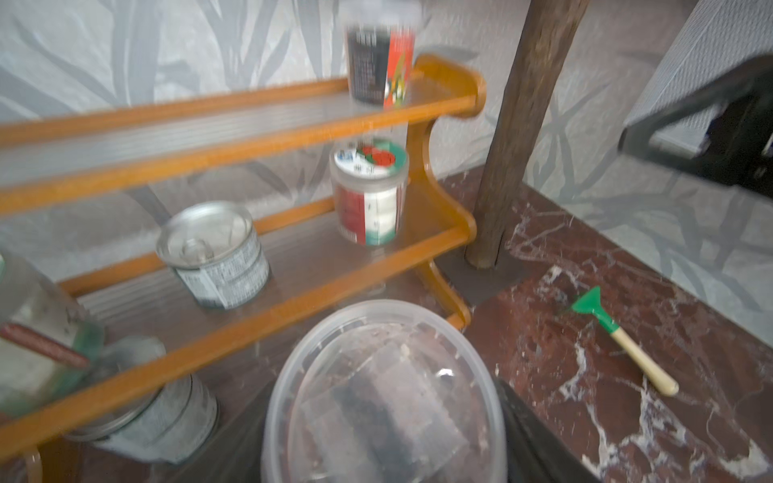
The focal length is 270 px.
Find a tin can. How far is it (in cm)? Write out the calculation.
Position in the image: (368, 163)
Endpoints: (333, 191), (404, 191)
Size in pixels = 404 − 333 = 71 px
Actual size ≈ 7.4 cm
Distance from the camera = focal length × actual size ÷ size in pixels = 270 × 7.4 ÷ 71 = 28.1 cm
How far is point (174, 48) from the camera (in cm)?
34.4
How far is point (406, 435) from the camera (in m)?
0.073
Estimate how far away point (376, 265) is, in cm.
29.3
